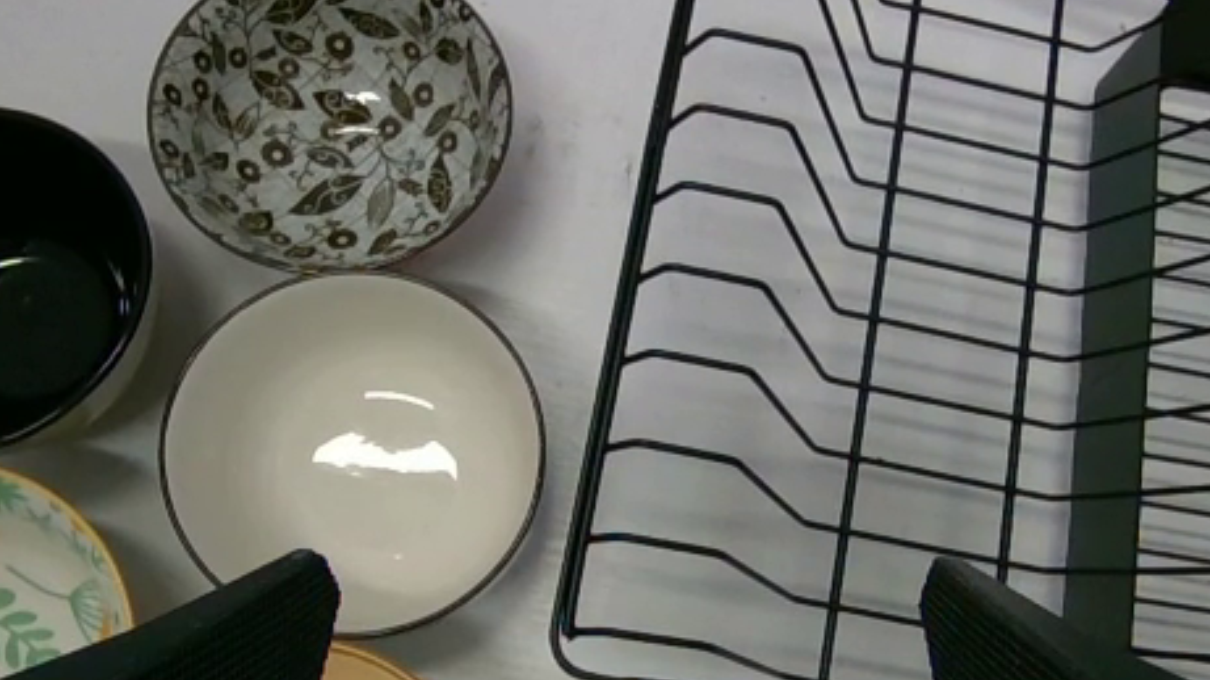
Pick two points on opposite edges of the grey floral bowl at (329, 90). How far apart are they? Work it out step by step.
Actual span: about 11.8 cm
Opposite edges: (148, 110), (510, 110)
Apparent span = 510 - 148 = 362 px
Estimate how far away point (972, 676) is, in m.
0.128
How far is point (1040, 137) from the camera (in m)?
0.425
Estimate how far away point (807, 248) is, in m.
0.406
